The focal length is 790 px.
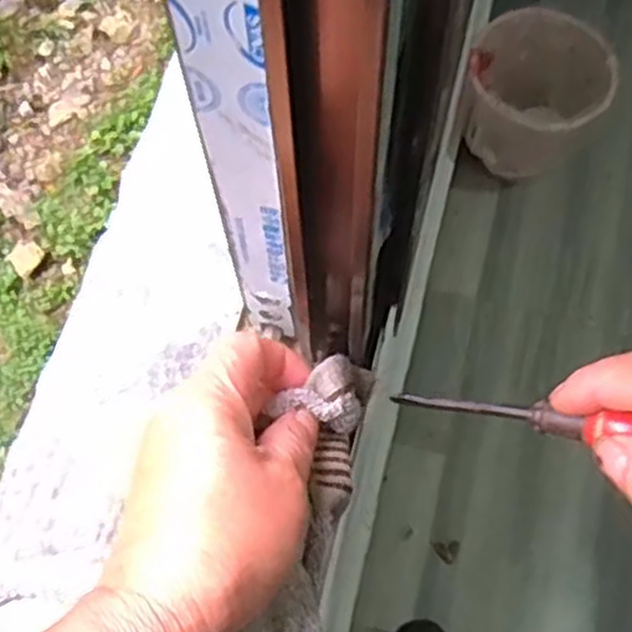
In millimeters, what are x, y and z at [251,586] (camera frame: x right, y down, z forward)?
(-20, 84, 245)

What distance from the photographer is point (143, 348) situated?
40.7cm

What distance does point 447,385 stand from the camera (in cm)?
130.3

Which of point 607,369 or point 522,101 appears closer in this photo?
point 607,369

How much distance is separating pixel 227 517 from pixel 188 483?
0.061 feet

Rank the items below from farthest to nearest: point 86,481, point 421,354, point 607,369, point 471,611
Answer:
1. point 421,354
2. point 471,611
3. point 86,481
4. point 607,369

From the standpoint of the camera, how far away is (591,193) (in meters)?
1.463

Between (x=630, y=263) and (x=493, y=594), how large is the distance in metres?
0.645

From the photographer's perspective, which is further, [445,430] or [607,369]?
[445,430]

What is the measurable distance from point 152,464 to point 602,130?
4.634 feet

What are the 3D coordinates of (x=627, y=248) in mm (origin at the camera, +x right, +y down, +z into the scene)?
(574, -124, 1434)

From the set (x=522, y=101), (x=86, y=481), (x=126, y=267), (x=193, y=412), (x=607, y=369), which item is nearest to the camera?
(x=607, y=369)

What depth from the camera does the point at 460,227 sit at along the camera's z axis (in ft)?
4.644

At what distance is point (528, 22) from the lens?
1.423 m

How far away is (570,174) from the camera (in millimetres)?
1466

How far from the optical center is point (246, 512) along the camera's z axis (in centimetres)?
25.2

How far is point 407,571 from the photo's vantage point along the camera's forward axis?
1228 mm

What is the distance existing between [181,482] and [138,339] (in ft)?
0.537

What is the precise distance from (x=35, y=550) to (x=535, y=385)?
42.10 inches

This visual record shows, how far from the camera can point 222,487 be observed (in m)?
0.253

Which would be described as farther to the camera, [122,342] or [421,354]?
[421,354]

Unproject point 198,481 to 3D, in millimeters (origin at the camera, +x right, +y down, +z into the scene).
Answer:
(-38, 53, 256)

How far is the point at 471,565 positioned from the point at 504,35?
0.939 meters
